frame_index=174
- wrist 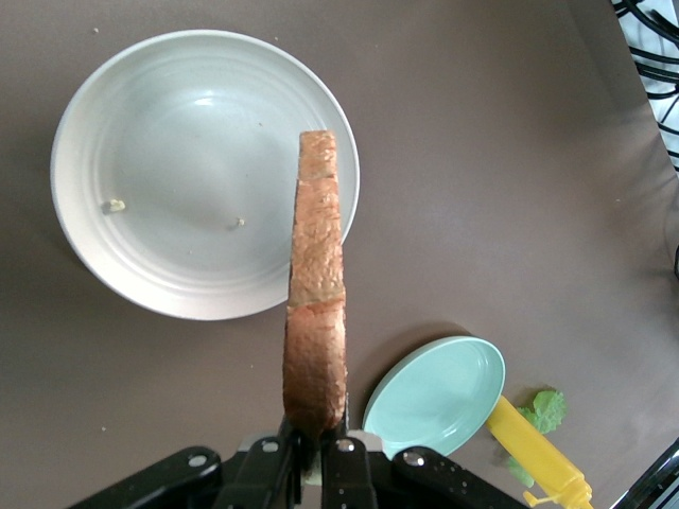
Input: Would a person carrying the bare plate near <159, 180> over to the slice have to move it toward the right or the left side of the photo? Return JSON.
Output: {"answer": "right"}
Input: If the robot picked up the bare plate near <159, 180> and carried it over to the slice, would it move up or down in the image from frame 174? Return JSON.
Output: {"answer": "down"}
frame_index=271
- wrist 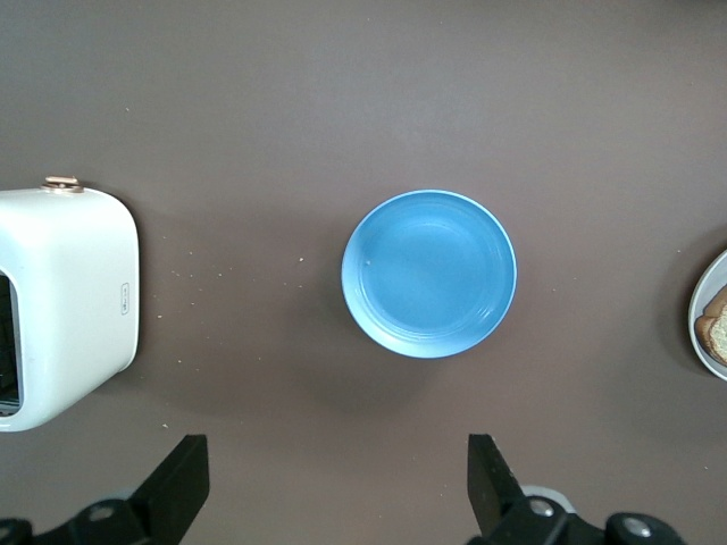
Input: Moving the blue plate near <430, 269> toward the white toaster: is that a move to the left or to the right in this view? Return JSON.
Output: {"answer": "left"}
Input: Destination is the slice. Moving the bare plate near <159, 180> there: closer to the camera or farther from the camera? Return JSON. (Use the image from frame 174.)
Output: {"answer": "closer"}
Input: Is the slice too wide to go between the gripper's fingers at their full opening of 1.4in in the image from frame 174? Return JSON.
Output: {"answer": false}
